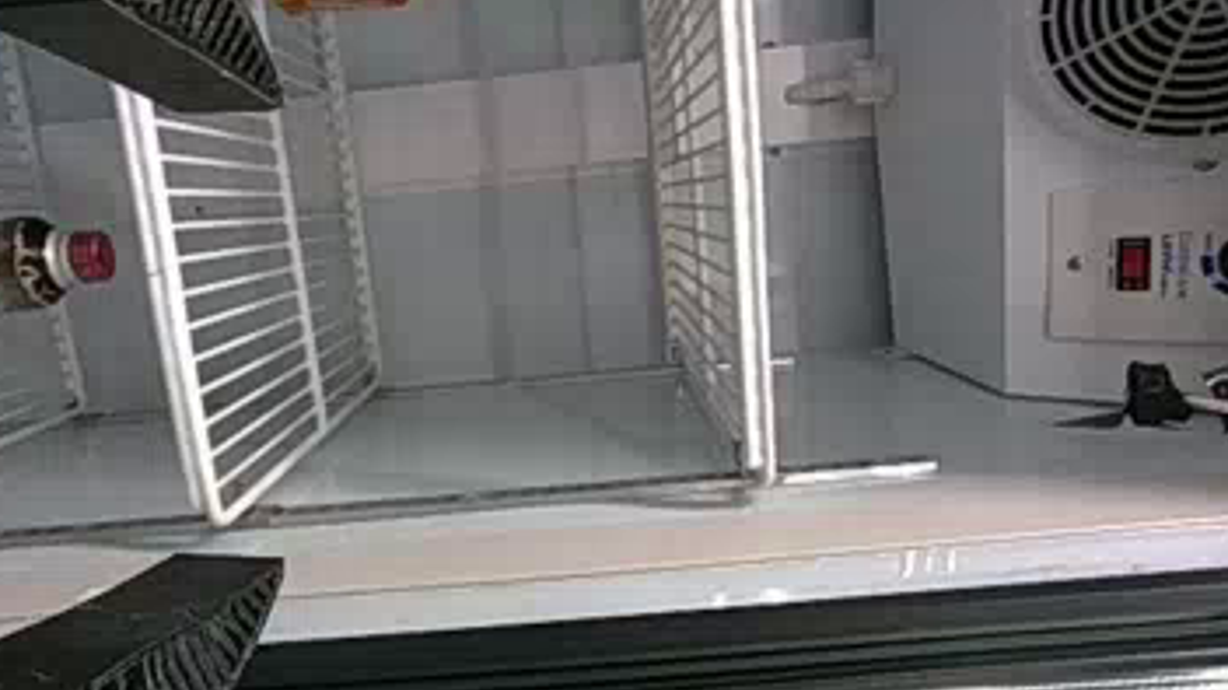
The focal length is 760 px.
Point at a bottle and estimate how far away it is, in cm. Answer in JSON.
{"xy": [5, 267], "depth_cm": 51.5}
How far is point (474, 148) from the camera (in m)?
0.683
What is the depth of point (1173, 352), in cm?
45.5
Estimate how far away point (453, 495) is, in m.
0.426
